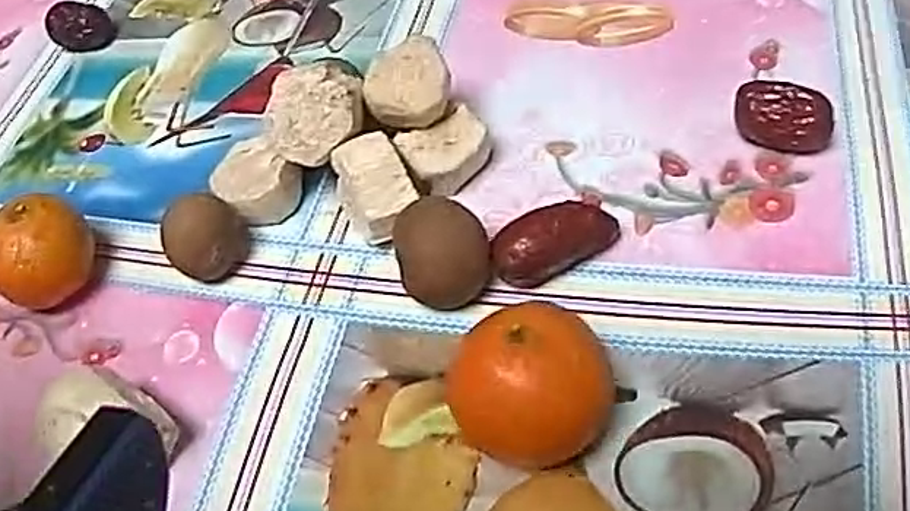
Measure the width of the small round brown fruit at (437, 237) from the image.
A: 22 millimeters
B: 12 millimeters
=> A
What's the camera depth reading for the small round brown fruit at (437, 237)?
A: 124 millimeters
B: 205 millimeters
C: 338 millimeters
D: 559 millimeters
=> B
